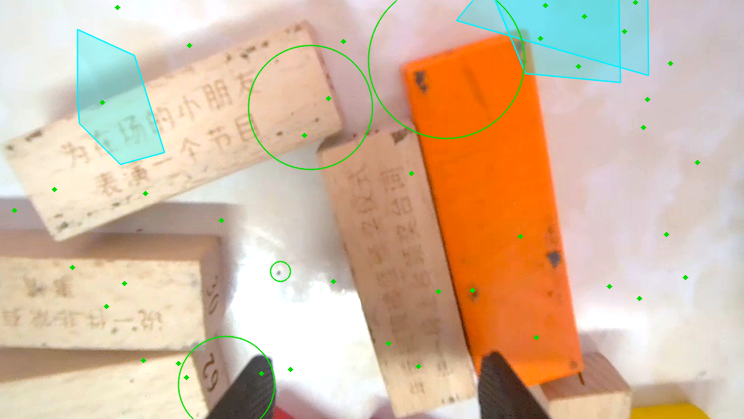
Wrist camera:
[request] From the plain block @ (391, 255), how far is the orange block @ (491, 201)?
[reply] 28 mm
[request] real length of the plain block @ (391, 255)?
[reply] 77 mm
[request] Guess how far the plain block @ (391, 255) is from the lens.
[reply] 97 mm
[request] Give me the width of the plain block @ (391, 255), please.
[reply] 24 mm
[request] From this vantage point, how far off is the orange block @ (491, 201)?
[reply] 94 mm
